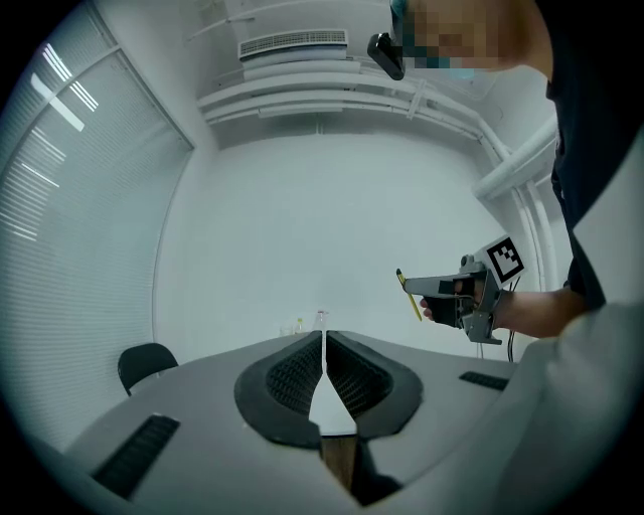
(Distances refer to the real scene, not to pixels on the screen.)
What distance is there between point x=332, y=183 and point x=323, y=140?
approx. 57.1 centimetres
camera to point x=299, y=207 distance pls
approx. 109.2 centimetres
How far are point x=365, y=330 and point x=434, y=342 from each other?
approx. 53.6 centimetres
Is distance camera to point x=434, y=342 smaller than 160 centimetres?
yes
